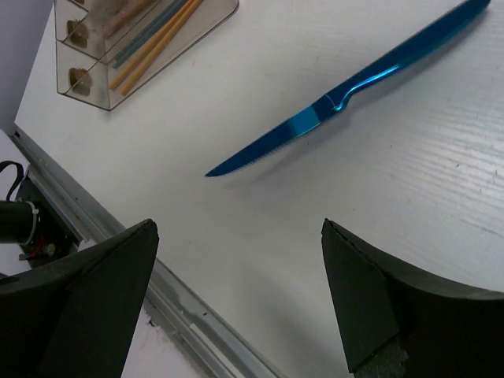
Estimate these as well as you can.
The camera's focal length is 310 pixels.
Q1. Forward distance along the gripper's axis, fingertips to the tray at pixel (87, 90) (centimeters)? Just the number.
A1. 26.7

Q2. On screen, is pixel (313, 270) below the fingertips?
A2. yep

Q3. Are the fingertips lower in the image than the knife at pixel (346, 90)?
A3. yep

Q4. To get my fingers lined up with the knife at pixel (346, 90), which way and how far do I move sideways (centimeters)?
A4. right: 7.3

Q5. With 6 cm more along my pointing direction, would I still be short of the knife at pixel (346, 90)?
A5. yep

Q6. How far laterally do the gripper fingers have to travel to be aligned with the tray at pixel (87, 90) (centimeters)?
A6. left: 20.7

